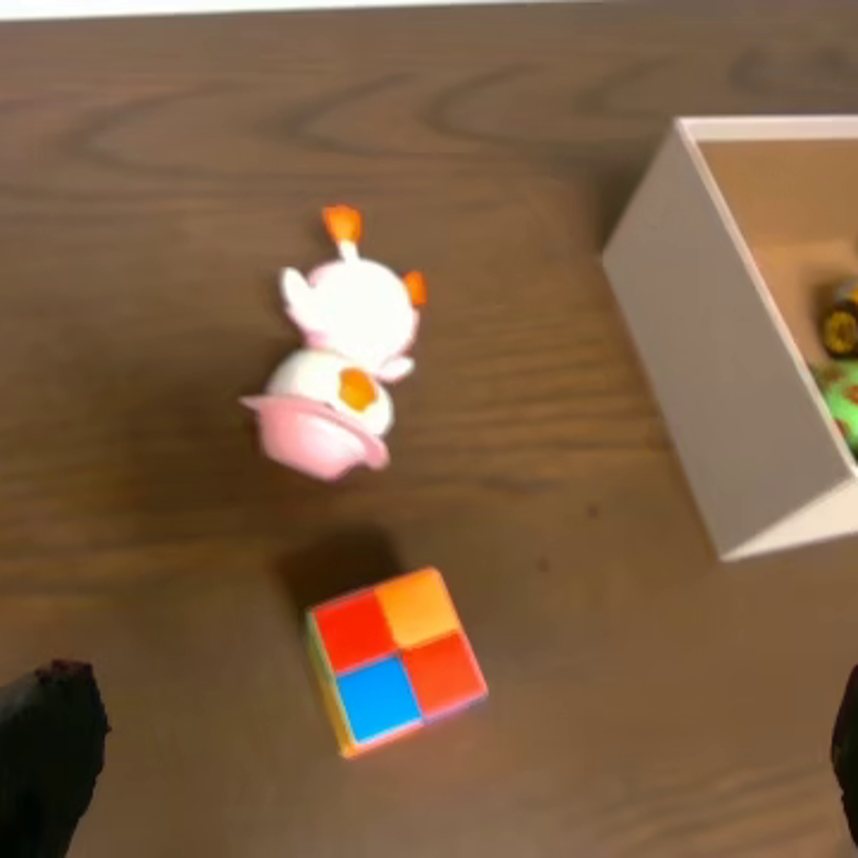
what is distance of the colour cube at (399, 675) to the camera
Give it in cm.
27.0 centimeters
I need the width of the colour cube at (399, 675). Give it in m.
0.053 meters
